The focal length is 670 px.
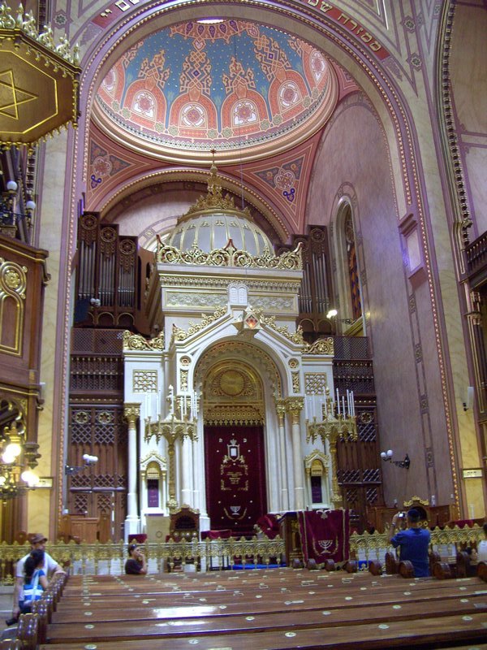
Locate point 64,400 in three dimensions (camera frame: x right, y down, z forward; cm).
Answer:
(-336, 143, 1257)

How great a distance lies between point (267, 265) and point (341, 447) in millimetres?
4854

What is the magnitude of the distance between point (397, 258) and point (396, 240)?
441mm

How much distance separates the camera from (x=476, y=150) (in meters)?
15.7

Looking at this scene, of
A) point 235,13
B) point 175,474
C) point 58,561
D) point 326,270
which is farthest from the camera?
point 326,270

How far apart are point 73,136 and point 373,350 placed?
8.99 m

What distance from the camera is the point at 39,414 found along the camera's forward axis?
12.0m

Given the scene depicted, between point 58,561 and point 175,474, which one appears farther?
point 175,474

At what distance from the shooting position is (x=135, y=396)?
14.9 metres

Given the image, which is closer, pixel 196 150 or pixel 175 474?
pixel 175 474

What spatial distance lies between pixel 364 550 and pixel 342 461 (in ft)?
20.0

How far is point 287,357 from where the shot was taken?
1506cm

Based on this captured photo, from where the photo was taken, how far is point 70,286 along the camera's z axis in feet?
45.5

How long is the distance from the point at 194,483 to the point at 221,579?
23.5ft

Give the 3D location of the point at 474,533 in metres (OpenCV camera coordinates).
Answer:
(3.72, 3.36, 10.78)

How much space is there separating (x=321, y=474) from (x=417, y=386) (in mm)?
2939

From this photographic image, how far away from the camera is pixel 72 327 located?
1644cm

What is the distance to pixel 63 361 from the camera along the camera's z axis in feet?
41.5

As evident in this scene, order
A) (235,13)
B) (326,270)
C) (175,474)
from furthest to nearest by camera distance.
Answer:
(326,270) → (235,13) → (175,474)

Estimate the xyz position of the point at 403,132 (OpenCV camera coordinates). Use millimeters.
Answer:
(3827, -4602, 15961)

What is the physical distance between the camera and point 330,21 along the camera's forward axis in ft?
53.9

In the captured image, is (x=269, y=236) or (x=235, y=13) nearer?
(x=235, y=13)

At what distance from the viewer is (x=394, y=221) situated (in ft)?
53.8
